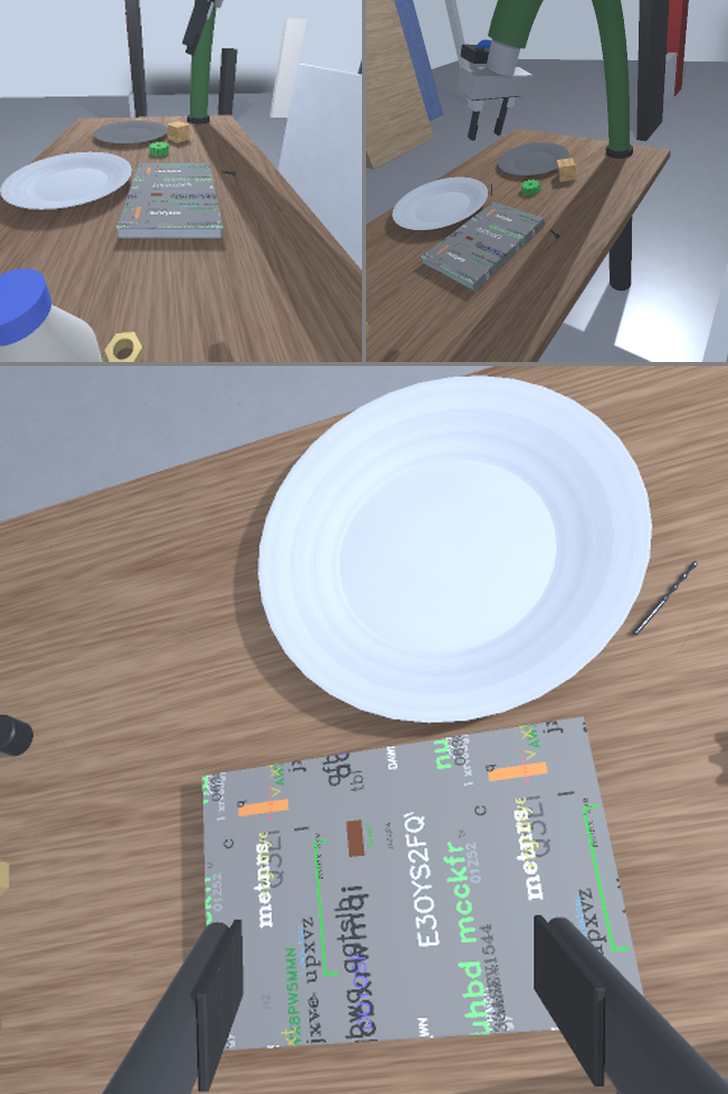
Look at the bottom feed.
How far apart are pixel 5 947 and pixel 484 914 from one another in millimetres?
341

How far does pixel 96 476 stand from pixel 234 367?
382mm

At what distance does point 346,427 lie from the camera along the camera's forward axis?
0.49 meters

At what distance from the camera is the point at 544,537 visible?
0.45 m

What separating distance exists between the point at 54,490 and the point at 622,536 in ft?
4.49

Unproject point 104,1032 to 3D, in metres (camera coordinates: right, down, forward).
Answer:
(-0.173, 0.201, 0.421)

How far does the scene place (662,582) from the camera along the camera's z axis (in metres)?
0.42

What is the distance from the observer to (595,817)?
0.37 meters

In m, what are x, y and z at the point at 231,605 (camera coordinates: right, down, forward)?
(-0.102, -0.097, 0.492)

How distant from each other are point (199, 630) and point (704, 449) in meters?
0.38

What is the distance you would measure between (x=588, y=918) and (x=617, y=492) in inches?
10.78

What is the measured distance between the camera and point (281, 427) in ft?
4.31

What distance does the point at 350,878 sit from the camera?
0.39 metres

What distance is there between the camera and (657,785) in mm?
390

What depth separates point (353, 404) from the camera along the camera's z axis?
129.0cm

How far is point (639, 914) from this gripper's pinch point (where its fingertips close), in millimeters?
287

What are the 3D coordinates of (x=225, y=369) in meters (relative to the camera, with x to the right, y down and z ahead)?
(-0.304, -0.787, 1.393)

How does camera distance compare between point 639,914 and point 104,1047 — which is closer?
point 639,914

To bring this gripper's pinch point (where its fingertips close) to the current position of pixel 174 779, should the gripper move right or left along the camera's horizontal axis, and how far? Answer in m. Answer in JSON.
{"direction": "left", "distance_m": 0.143}

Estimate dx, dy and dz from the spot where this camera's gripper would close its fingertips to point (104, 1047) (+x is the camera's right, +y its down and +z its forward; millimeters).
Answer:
(-177, 162, 281)

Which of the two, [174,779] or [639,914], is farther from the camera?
[174,779]

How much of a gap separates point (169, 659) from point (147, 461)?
42.22 inches

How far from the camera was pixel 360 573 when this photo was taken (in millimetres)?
470
